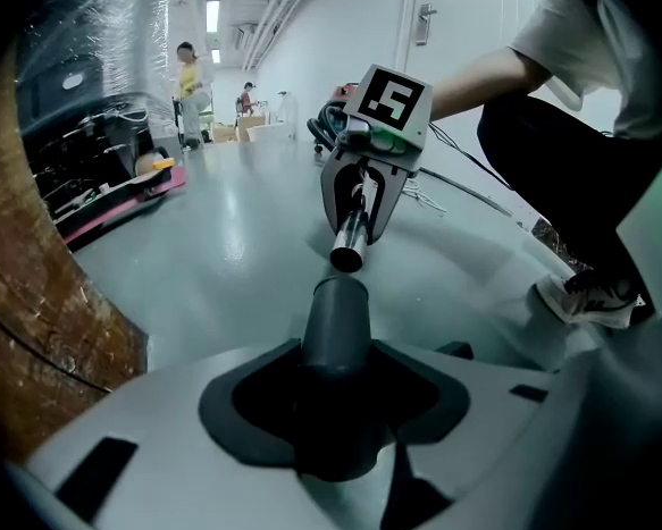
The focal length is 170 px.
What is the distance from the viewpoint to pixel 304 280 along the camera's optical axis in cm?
22.0

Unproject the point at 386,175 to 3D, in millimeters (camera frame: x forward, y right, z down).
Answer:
(183, 66, -106)

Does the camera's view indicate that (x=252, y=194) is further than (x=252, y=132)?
No

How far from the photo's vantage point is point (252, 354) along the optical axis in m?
0.069

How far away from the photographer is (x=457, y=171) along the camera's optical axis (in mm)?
780

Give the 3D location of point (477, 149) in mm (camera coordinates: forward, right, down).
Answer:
(630, 781, -613)

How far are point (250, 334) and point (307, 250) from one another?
14.8cm

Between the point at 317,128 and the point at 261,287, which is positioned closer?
the point at 261,287

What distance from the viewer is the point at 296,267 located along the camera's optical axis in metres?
0.236

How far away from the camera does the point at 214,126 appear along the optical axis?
3089 mm

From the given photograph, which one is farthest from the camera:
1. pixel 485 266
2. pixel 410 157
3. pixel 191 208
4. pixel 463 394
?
pixel 191 208

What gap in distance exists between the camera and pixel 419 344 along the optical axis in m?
0.167

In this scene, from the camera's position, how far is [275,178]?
512mm

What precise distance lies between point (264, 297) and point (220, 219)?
0.227 meters

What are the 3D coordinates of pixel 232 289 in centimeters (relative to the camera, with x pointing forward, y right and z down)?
(19.5, -12.3, 3.2)

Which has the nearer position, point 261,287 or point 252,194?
point 261,287

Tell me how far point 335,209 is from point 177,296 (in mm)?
233

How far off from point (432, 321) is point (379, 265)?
110 millimetres

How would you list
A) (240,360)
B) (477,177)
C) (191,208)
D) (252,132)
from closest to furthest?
(240,360) < (191,208) < (477,177) < (252,132)

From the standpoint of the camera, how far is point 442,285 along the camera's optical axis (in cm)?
23.7

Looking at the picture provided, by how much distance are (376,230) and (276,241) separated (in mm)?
162

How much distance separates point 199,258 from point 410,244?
366 mm

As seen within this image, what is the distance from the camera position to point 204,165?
2.181ft
